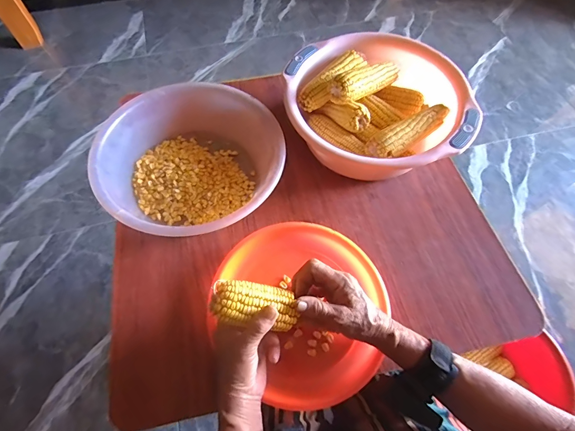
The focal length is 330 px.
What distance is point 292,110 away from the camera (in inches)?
20.63

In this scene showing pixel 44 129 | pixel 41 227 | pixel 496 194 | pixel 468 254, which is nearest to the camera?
pixel 468 254

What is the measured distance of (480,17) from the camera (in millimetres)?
2187

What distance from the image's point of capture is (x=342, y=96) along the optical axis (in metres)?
0.53

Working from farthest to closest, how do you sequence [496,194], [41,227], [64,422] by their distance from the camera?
1. [496,194]
2. [41,227]
3. [64,422]

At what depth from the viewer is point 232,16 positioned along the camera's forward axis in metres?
1.59

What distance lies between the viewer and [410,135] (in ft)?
1.73

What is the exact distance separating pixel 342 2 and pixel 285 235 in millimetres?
1787

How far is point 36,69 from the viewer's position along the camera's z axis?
4.253ft

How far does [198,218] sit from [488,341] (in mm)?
452

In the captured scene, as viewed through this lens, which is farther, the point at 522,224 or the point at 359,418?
the point at 522,224

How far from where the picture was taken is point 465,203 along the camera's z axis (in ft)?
1.87

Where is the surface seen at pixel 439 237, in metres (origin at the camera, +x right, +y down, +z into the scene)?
(0.241, 0.035, 0.540)

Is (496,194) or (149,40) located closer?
(496,194)

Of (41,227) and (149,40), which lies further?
(149,40)

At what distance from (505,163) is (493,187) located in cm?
17.0

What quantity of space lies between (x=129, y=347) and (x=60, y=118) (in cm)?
116.3

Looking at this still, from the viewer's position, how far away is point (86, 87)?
1.30 m

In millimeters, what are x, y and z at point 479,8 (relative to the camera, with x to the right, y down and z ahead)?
(1292, -1400, 2268)

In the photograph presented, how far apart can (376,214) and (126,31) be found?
153.6 centimetres

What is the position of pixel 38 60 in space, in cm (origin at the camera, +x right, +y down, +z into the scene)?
(-104.2, -64.8, 131.9)

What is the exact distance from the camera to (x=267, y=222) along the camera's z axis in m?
0.54

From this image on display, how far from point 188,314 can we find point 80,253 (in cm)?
78.3
